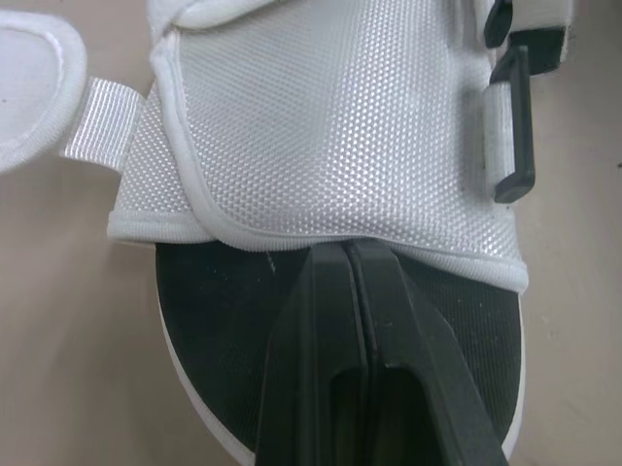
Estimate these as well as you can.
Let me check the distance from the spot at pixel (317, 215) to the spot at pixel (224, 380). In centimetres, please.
approximately 4.7 centimetres

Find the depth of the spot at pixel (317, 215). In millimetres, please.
approximately 89 millimetres

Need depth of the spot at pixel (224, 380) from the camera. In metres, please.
approximately 0.093 metres

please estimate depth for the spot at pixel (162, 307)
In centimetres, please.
approximately 10.5 centimetres

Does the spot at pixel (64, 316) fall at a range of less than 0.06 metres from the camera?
no

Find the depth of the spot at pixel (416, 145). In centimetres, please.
approximately 9.9 centimetres

